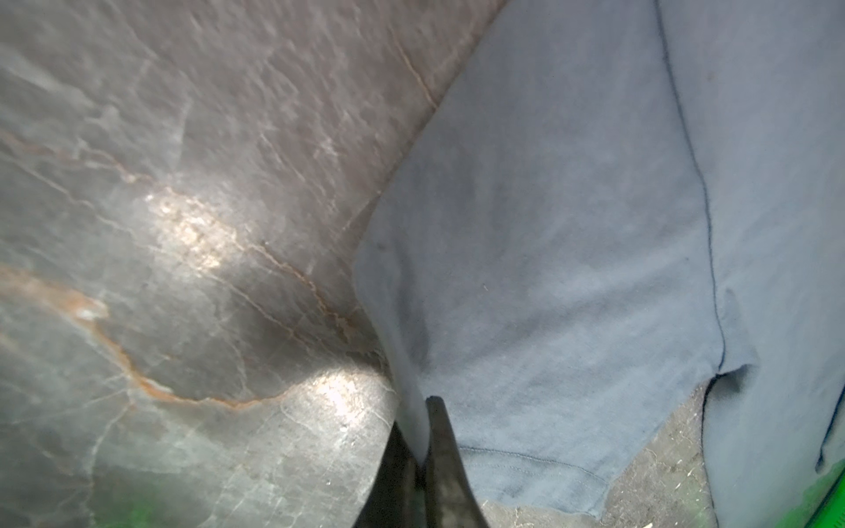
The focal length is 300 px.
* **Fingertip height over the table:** 15 mm
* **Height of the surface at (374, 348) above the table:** 0 mm
